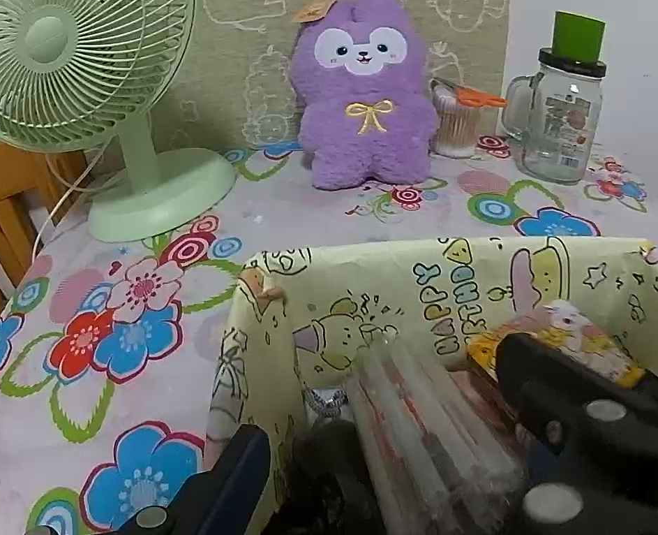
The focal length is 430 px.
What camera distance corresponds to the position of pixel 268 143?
1.731ft

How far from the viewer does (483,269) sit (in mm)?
174

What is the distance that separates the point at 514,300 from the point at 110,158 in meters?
0.53

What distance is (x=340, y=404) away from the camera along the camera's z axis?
8.38 inches

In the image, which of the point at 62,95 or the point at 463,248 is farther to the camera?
the point at 62,95

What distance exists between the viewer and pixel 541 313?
0.15m

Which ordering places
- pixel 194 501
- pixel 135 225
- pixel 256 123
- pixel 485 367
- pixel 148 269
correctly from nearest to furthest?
pixel 194 501 < pixel 485 367 < pixel 148 269 < pixel 135 225 < pixel 256 123

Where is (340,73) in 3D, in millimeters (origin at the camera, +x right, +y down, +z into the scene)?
(6, -184, 380)

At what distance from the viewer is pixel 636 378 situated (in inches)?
4.44

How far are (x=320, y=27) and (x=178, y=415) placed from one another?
1.222 ft

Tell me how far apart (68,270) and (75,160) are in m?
0.21

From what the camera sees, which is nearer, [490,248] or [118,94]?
[490,248]

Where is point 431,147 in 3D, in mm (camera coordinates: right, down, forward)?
(114, -141, 475)

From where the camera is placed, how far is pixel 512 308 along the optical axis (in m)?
0.18

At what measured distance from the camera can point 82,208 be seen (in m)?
0.46

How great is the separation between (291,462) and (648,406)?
13.9 centimetres

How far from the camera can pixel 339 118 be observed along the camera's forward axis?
0.38 m

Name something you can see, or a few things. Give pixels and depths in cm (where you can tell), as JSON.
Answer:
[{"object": "green cup", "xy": [578, 38], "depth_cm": 32.0}, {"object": "green fan", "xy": [70, 40]}, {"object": "purple plush toy", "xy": [365, 96], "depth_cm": 37.8}, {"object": "floral tablecloth", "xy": [112, 333], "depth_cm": 29.0}, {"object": "box", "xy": [531, 257], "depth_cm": 17.1}]
